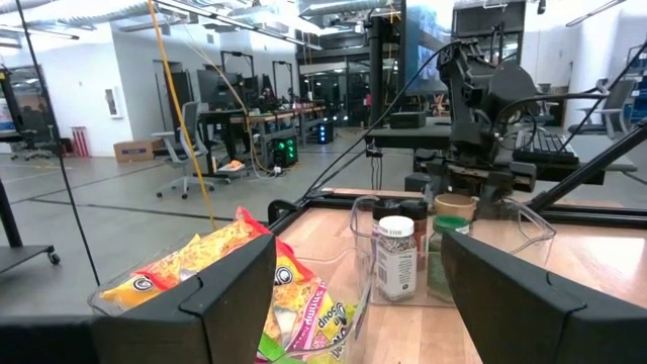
pixel (55, 247) / pixel (148, 38) distance (metres): 4.2
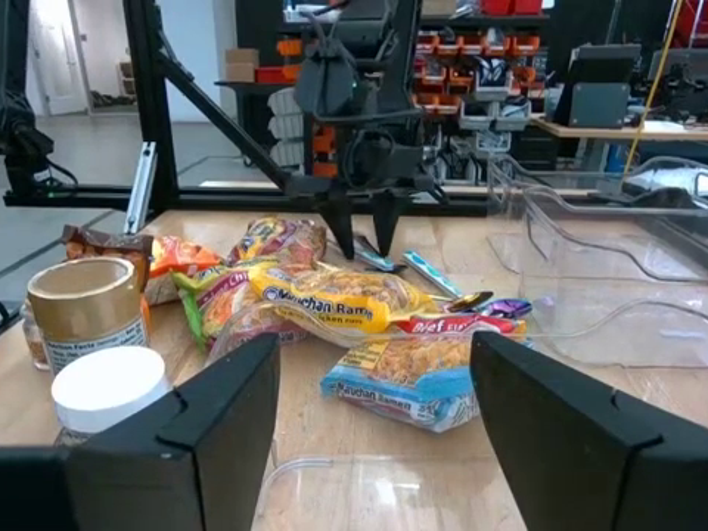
pixel (537, 70) / pixel (546, 301) distance (metres): 2.6
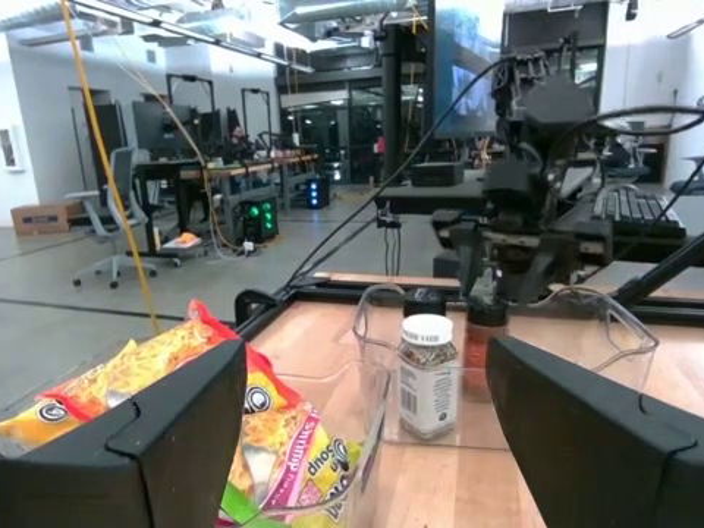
pixel (319, 122) / pixel (69, 333) distance (metres): 3.7
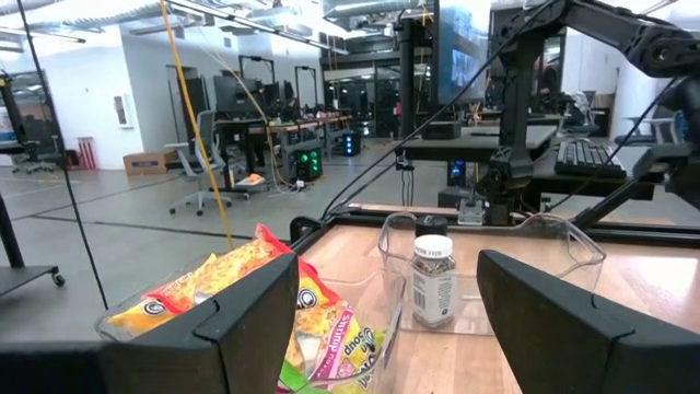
pixel (211, 344) / pixel (280, 123) distance (metres): 4.6
